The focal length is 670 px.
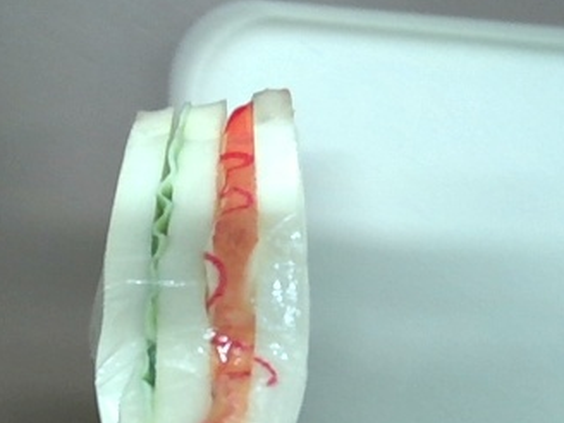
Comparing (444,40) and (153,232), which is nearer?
(153,232)

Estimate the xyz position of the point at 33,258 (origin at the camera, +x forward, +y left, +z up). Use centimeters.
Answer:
(29.2, 11.1, -2.1)

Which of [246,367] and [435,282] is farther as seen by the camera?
[435,282]

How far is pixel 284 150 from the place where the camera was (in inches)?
7.11

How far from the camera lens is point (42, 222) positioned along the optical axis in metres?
0.29

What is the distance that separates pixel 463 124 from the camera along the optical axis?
0.974 feet

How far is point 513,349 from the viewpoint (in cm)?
31.4

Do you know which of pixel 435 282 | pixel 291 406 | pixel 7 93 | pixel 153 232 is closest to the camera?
pixel 291 406

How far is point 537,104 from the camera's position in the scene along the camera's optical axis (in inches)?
11.75

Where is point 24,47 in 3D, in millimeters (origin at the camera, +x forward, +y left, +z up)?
(280, 106, 67)

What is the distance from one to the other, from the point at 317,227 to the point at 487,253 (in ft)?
0.26

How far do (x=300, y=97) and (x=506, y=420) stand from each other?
183 millimetres

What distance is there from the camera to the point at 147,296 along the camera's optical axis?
0.15 metres

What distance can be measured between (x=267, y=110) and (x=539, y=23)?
0.522 feet

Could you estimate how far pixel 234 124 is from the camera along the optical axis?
189 millimetres

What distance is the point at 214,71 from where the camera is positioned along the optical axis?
0.29 meters

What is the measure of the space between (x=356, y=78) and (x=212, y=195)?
13.8 centimetres
